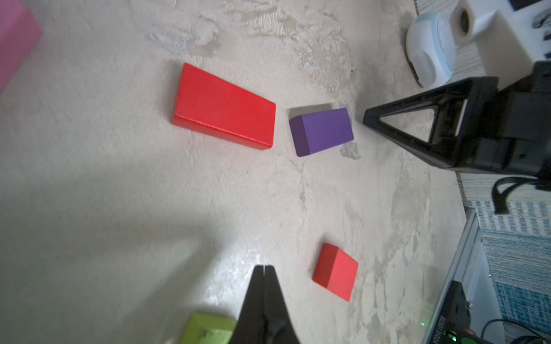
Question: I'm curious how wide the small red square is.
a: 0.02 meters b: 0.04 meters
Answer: b

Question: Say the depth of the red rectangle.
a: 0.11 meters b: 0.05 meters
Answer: a

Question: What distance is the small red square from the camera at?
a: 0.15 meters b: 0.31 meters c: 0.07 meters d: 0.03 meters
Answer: a

